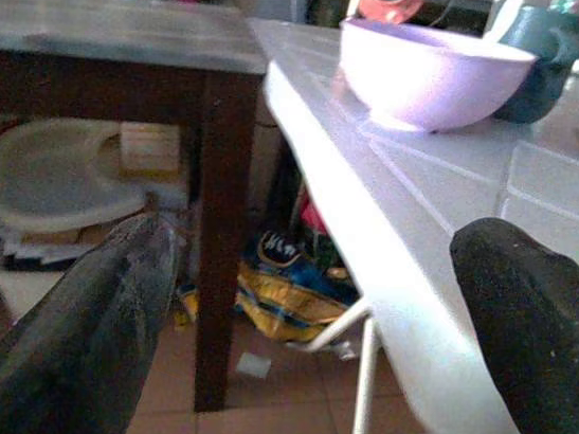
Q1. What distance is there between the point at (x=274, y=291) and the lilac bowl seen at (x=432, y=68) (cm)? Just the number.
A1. 67.7

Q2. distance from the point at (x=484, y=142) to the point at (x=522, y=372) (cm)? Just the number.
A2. 28.5

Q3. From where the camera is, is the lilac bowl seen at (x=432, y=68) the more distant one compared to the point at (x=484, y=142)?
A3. no

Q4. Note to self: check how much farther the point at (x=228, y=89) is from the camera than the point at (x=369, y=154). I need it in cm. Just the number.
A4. 21.1

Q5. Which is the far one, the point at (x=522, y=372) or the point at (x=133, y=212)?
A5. point at (x=133, y=212)

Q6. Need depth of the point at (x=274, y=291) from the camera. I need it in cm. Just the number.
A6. 88.7

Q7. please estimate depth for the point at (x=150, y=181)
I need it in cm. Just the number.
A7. 97.4

